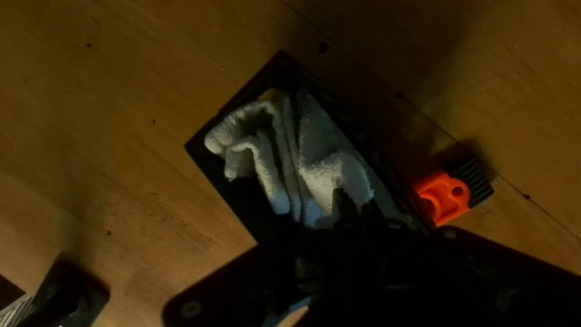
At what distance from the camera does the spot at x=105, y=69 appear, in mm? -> The spot at x=105, y=69 has a depth from the camera of 328 mm.
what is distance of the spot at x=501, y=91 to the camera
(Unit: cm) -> The z-distance from the camera to the spot at x=501, y=91 is 27.4 cm.
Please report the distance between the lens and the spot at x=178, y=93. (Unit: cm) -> The camera sees the spot at x=178, y=93 at a depth of 32.2 cm.
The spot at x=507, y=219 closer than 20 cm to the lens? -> No.
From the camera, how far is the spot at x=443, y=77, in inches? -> Measured from the camera, the spot at x=443, y=77 is 11.0 in away.
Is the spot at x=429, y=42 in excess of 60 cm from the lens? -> No.
